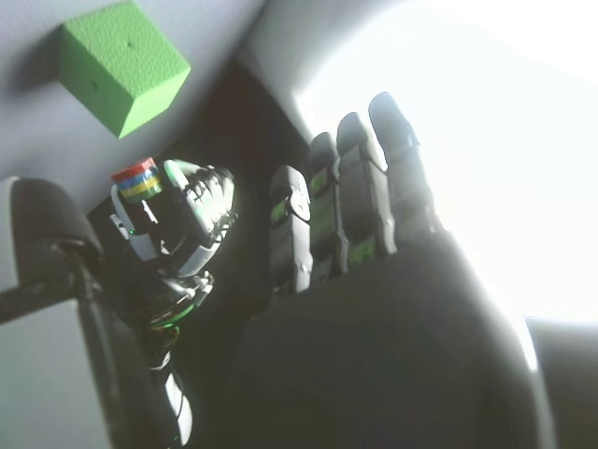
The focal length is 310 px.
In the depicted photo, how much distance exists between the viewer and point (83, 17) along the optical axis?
20.0cm

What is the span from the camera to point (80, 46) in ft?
0.643

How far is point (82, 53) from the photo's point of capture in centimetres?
20.0

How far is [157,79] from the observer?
0.226m
